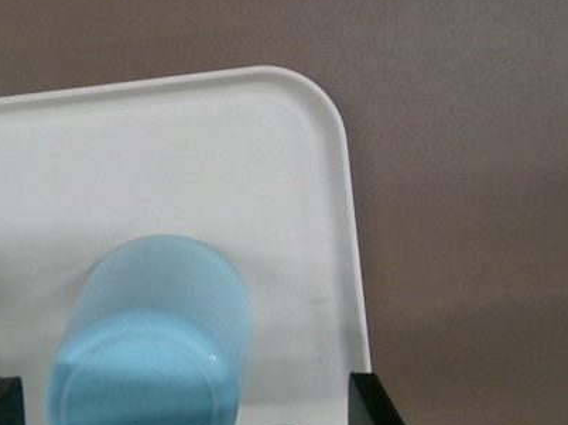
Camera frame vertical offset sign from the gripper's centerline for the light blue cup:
up
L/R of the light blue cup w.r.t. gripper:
left
